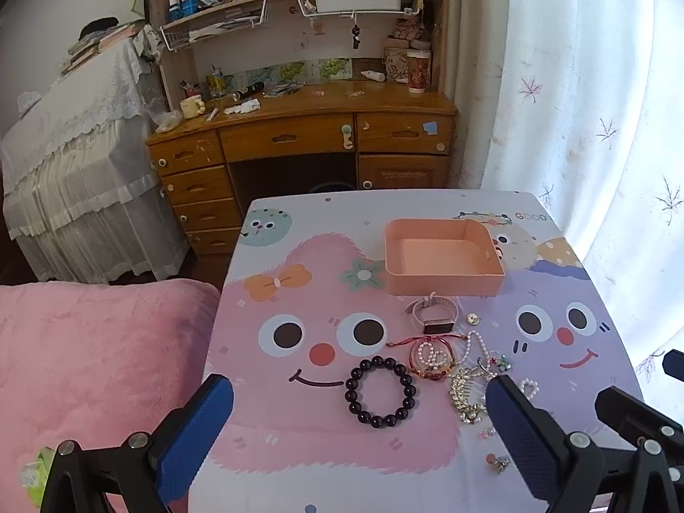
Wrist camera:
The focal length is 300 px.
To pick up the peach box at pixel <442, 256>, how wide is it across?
Best guess: 18.6 centimeters.
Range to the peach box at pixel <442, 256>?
Approximately 50.4 centimeters.
